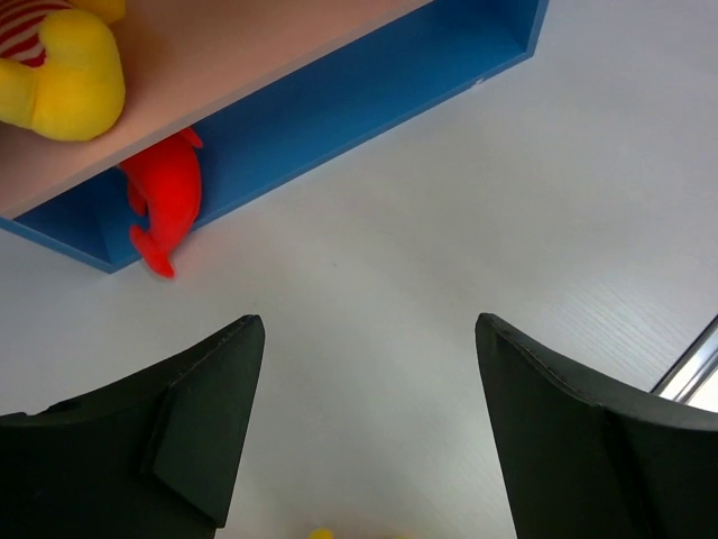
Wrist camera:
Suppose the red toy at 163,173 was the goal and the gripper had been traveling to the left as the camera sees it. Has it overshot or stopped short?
Stopped short
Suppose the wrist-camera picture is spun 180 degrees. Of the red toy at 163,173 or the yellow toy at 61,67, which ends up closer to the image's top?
The red toy
